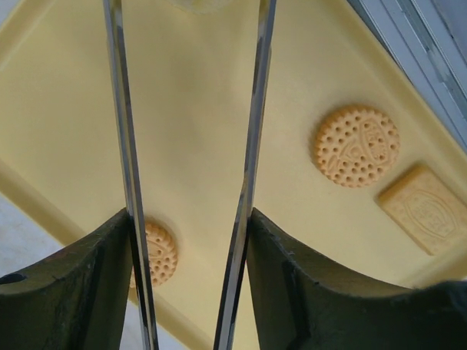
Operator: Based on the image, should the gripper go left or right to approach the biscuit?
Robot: right
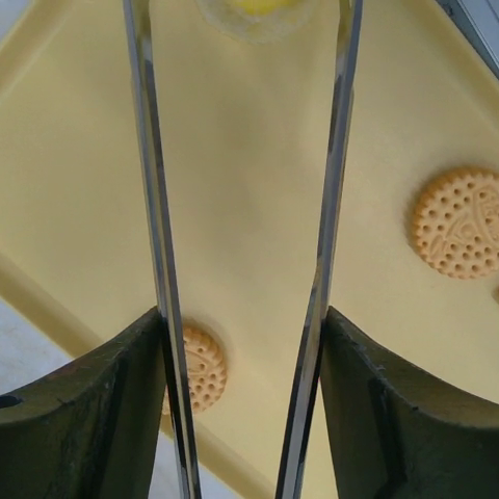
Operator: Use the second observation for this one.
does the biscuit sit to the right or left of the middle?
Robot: right
